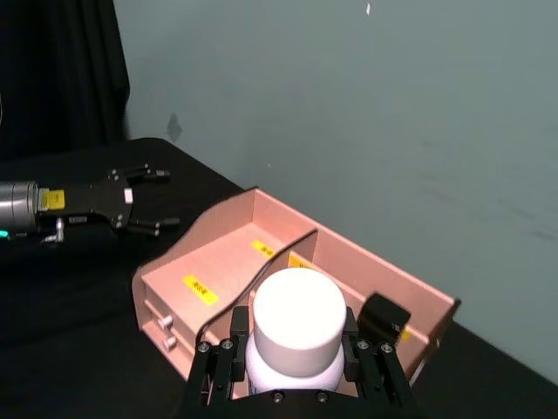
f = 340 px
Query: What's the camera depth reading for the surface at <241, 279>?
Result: ~39.1 centimetres
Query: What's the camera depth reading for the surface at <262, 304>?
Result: ~12.7 centimetres
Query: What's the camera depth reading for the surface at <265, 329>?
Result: ~11.8 centimetres
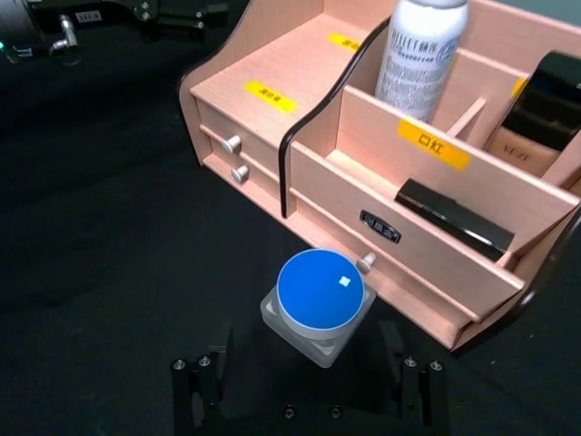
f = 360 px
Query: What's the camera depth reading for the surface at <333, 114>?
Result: ~26.4 centimetres
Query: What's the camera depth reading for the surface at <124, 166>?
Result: ~35.5 centimetres
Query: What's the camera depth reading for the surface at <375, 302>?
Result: ~27.0 centimetres
